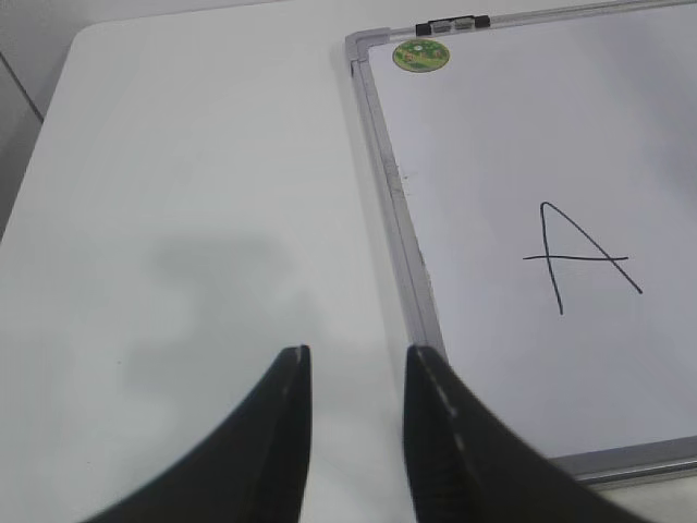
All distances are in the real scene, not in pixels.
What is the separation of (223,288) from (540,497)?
300 millimetres

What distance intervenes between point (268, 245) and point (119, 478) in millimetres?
161

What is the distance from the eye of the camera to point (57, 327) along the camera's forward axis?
33.0 centimetres

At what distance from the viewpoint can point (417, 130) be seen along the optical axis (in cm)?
41.9

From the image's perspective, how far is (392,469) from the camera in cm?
27.5

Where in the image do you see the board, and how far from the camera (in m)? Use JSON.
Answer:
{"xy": [479, 163], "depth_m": 0.396}

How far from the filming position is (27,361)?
1.040 feet

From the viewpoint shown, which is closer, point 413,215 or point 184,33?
point 413,215

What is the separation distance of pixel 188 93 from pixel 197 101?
15mm

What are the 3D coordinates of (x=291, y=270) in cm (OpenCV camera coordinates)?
(-4.0, 1.6, 35.2)

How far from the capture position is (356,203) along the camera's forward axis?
0.386 metres

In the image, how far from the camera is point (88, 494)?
274 mm

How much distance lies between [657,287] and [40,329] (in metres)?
0.379

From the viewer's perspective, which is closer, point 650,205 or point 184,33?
point 650,205

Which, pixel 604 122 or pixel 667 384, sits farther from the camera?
pixel 604 122

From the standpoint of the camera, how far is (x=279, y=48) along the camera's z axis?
503mm

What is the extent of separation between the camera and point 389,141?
412mm

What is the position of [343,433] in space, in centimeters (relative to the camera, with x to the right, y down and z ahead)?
(-0.4, 10.0, 28.7)
